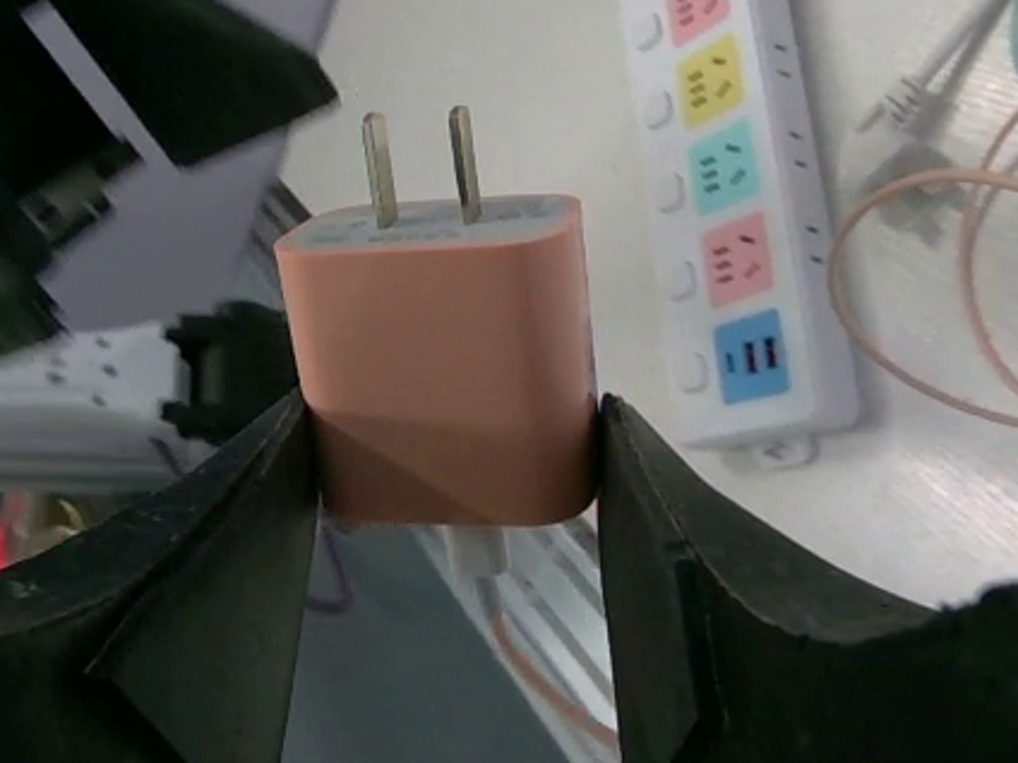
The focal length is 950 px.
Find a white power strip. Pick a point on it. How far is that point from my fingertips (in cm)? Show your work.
Where the fingertips would meet: pixel (458, 412), depth ≈ 14.9 cm
White power strip: pixel (757, 346), depth ≈ 38.2 cm
Ahead = object depth − fingertip depth = 38.2 − 14.9 = 23.3 cm
Right of the fingertips ≈ 11.3 cm
Down from the fingertips ≈ 0.2 cm
Straight-line distance = √(ahead² + right² + down²) = √(23.3² + 11.3² + 0.2²) = 25.9 cm
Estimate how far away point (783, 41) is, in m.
0.407
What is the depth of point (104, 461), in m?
0.880
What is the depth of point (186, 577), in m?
0.082
